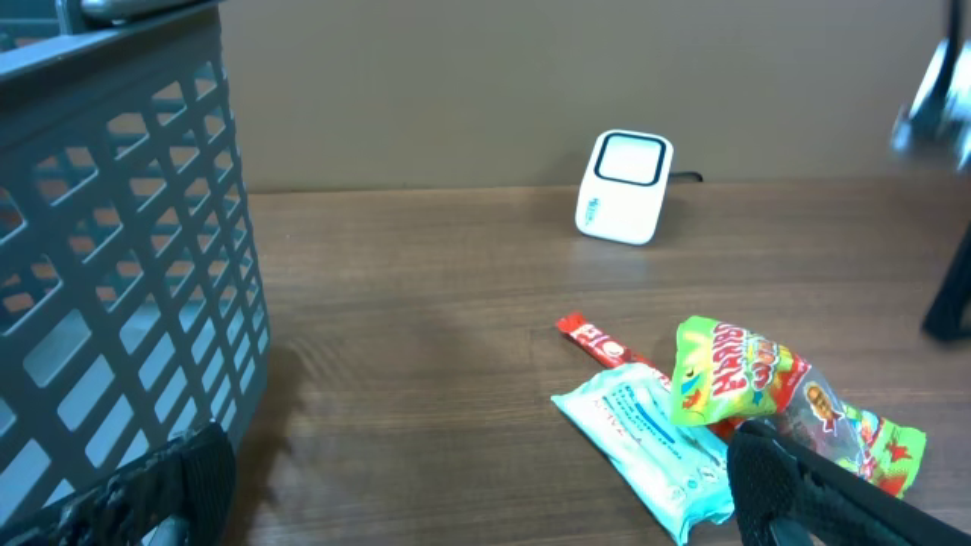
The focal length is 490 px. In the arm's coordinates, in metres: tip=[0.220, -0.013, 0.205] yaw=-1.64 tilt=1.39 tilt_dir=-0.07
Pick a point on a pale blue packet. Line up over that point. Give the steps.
Pale blue packet: at (665, 455)
Going straight down, the gripper lands: below the picture
Offset right in the picture ≈ 0.116 m
Offset up in the picture ≈ 0.129 m
Picture right, in the arm's axes = (cos(yaw), sin(yaw)) = (cos(-1.64), sin(-1.64)) = (-0.069, -0.998)
Picture up, in the arm's axes = (-sin(yaw), cos(yaw)) = (0.998, -0.069)
Move = offset right × picture right + offset up × picture up = 0.116 × (-0.069, -0.998) + 0.129 × (0.998, -0.069) = (0.121, -0.125) m
Target = tip + move = (0.220, -0.013) + (0.121, -0.125) = (0.341, -0.138) m
Length of the move = √(0.121² + (-0.125)²) = 0.174 m
Lined up to begin with (within 0.02 m)? 0.174 ≥ 0.02, so no
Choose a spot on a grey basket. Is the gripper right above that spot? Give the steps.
Grey basket: at (88, 123)
Going straight down, the gripper lands: below the picture
Offset right in the picture ≈ -0.138 m
Offset up in the picture ≈ 0.109 m
Picture right, in the arm's axes = (cos(yaw), sin(yaw)) = (cos(-1.64), sin(-1.64)) = (-0.069, -0.998)
Picture up, in the arm's axes = (-sin(yaw), cos(yaw)) = (0.998, -0.069)
Move = offset right × picture right + offset up × picture up = -0.138 × (-0.069, -0.998) + 0.109 × (0.998, -0.069) = (0.118, 0.130) m
Target = tip + move = (0.220, -0.013) + (0.118, 0.130) = (0.338, 0.117) m
Length of the move = √(0.118² + 0.130²) = 0.176 m
Lined up (within 0.02 m)? 0.176 ≥ 0.02, so no
